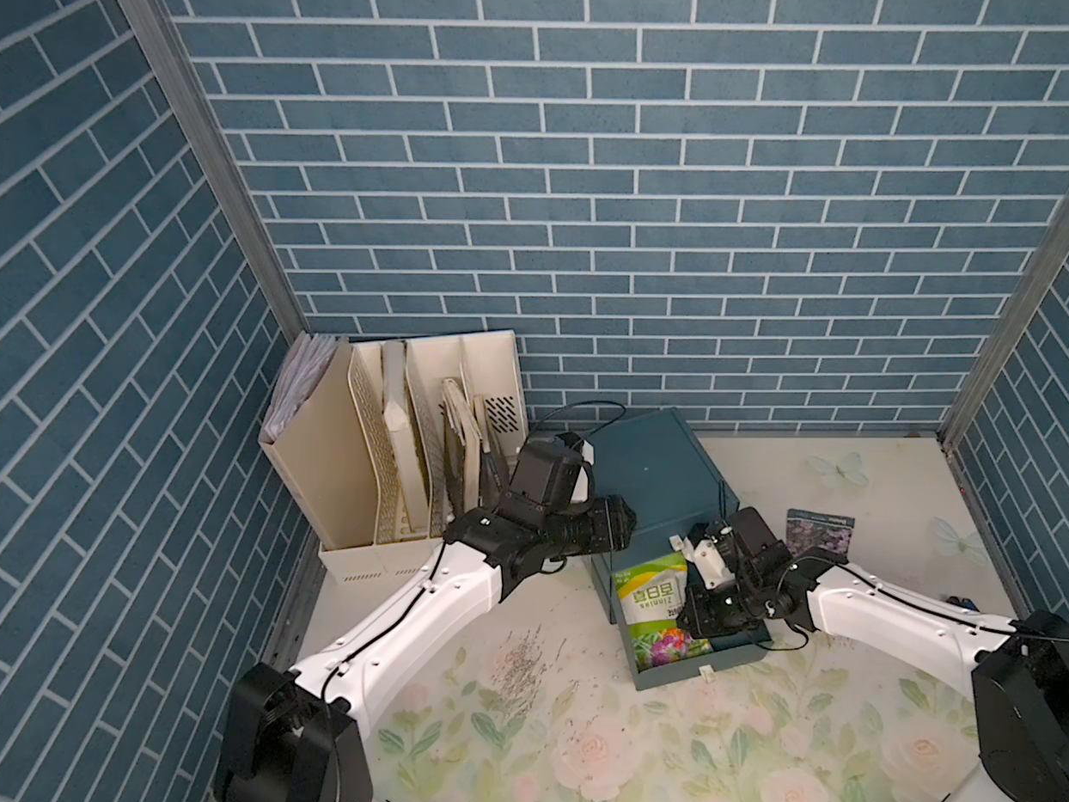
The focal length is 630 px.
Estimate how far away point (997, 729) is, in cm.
47.3
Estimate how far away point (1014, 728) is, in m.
0.457
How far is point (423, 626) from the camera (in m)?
0.504
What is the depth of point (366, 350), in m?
0.988
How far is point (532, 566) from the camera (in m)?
0.615
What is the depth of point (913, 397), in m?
1.210
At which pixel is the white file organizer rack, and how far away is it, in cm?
(452, 423), 96.1 cm
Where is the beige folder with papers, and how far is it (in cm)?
(319, 438), 96.8 cm
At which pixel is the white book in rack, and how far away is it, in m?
(398, 412), 0.889 m
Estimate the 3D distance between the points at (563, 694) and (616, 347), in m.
0.588
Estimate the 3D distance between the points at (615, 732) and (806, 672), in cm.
29.3
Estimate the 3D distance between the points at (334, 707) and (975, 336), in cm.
114.4
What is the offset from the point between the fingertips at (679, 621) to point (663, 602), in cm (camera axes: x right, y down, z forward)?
-2.1, -2.4, 1.2
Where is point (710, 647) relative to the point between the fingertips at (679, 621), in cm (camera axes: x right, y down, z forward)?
3.9, 2.9, -3.3
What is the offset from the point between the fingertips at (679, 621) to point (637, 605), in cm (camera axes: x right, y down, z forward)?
-5.9, -2.0, 0.7
